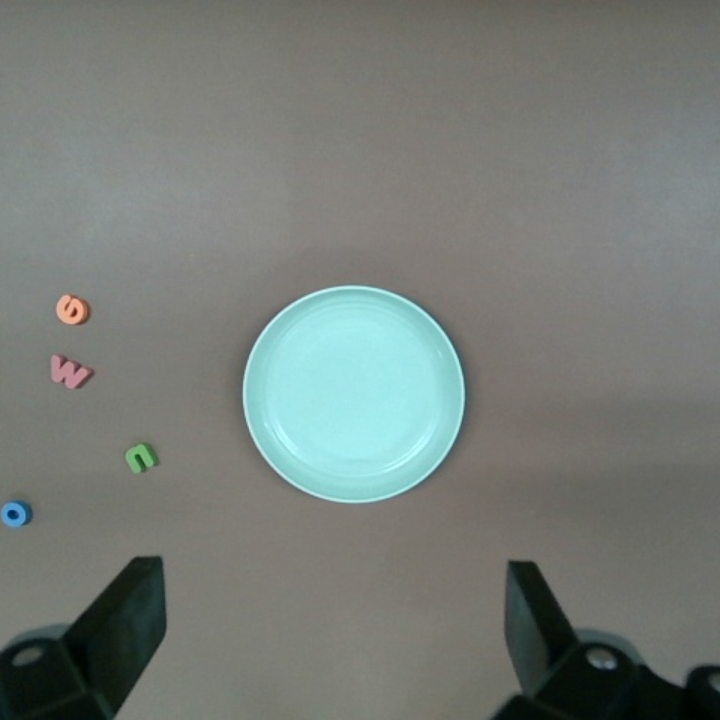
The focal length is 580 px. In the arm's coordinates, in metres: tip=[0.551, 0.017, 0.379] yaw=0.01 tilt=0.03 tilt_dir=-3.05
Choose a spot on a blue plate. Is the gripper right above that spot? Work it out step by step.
Blue plate: pixel (353, 393)
Going straight down, the gripper lands at: (374, 379)
Gap right in the picture ~ -0.019 m
Gap up in the picture ~ -0.014 m
Picture right, in the arm's axes = (cos(yaw), sin(yaw)) = (cos(0.01), sin(0.01)) = (1.000, 0.010)
Picture up, in the arm's axes = (-sin(yaw), cos(yaw)) = (-0.010, 1.000)
Move = gap right * picture right + gap up * picture up = -0.019 * (1.000, 0.010) + (-0.014) * (-0.010, 1.000) = (-0.019, -0.014) m
Goal = tip + move = (0.551, 0.017) + (-0.019, -0.014) = (0.532, 0.003) m
Length of the move = sqrt((-0.019)**2 + (-0.014)**2) = 0.024 m
Lined up (within 0.02 m)? 0.024 >= 0.02, so no
